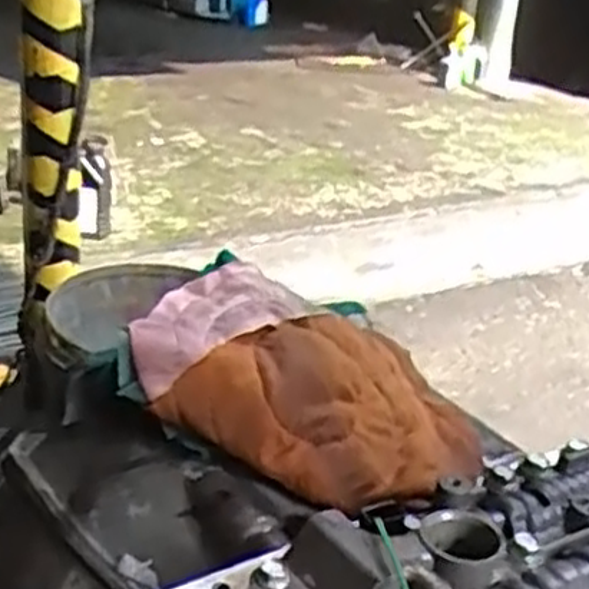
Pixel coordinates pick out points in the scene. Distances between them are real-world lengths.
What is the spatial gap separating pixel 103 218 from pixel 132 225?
0.09 metres

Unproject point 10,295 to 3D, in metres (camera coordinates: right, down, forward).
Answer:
(-0.593, 0.003, 2.005)

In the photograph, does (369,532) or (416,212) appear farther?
(416,212)

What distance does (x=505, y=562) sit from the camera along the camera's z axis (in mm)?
347

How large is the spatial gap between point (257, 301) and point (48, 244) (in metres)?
1.03

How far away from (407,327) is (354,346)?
65.25 inches

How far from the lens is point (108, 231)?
2.49 m

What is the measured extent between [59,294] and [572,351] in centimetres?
117.9

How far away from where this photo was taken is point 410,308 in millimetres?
2209

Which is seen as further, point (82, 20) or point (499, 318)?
point (499, 318)

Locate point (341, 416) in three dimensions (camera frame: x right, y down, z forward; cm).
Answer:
(2.1, 5.5, 43.4)

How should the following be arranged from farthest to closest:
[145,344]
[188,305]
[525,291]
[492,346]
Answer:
[525,291], [492,346], [188,305], [145,344]

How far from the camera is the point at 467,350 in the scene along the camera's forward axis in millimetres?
2042

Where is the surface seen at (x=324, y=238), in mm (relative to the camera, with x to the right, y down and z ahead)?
(83, -155, 2666)

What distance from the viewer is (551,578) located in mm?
346

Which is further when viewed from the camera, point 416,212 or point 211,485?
point 416,212

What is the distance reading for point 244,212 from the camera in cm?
271.0

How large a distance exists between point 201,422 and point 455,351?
1.65 metres

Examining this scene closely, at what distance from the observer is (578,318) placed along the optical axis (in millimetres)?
2237

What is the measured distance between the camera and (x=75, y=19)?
1.32 m

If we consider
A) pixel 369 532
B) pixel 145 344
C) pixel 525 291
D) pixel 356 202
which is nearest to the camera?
pixel 369 532

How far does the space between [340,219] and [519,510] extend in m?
2.39

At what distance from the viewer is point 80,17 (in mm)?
1331
